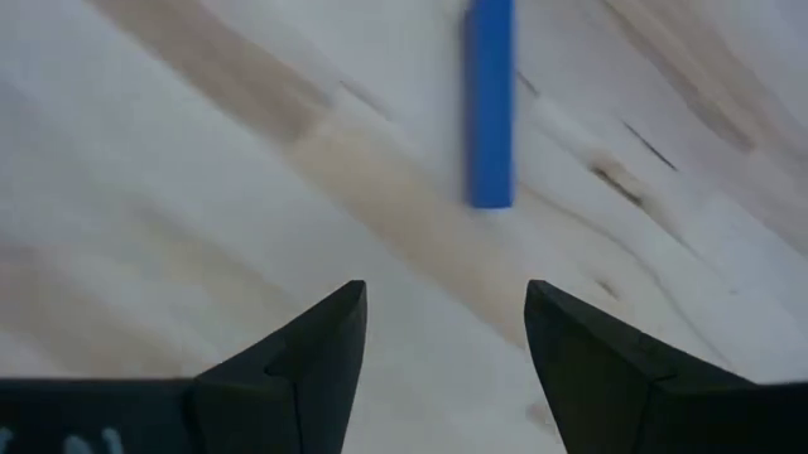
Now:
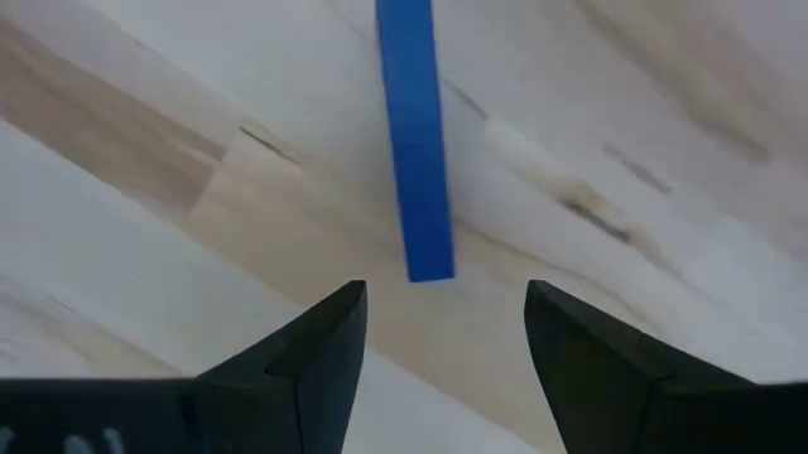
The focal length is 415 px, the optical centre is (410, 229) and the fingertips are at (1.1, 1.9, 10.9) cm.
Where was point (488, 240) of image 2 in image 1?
[529, 192]
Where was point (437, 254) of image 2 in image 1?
[496, 187]
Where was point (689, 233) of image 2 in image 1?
[691, 205]
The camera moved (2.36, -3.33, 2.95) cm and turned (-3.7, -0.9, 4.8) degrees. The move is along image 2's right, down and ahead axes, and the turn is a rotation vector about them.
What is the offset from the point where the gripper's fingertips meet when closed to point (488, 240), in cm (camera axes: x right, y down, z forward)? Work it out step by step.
Match in image 1: (529, 192)
Lens distortion: small
With the camera's turn undone = (529, 192) rotated by (3.7, 0.9, -4.8) degrees = (532, 154)
Parallax in y = 154 - 240 = -86 px
Pixels from centre = 154 - 229 = -75 px
Depth = (focal length * move down - pixels from centre * move ahead) / parallax = (415 * (-3.33) - (-75) * 2.95) / (-86) = (-1381.95 - (-221.25)) / (-86) = -1160.7 / (-86) = 13.5 cm
Right of the camera = (x - centre x) * depth / focal length = (488 - 410) * 13.5 / 415 = 2.5 cm
Down from the camera = (y - centre y) * depth / focal length = (240 - 229) * 13.5 / 415 = 0.4 cm
Offset = (right, down, depth) - fingertips = (2.5, 0.4, 13.5) - (1.1, 1.9, 10.9) = (1.4, -1.5, 2.6) cm
Would the fingertips close on that exact spot? no
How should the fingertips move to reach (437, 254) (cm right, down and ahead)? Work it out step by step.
Match in image 1: (496, 187)
Lens distortion: small
With the camera's turn undone = (496, 187) rotated by (3.7, 0.9, -4.8) degrees = (499, 152)
Parallax in y = 152 - 254 = -102 px
Pixels from centre = 152 - 229 = -77 px
Depth = (focal length * move down - pixels from centre * move ahead) / parallax = (415 * (-3.33) - (-77) * 2.95) / (-102) = (-1381.95 - (-227.15)) / (-102) = -1154.8 / (-102) = 11.3 cm
Right of the camera = (x - centre x) * depth / focal length = (437 - 410) * 11.3 / 415 = 0.7 cm
Down from the camera = (y - centre y) * depth / focal length = (254 - 229) * 11.3 / 415 = 0.7 cm
Offset = (right, down, depth) - fingertips = (0.7, 0.7, 11.3) - (1.1, 1.9, 10.9) = (-0.4, -1.2, 0.4) cm
Would the fingertips close on that exact spot? maybe
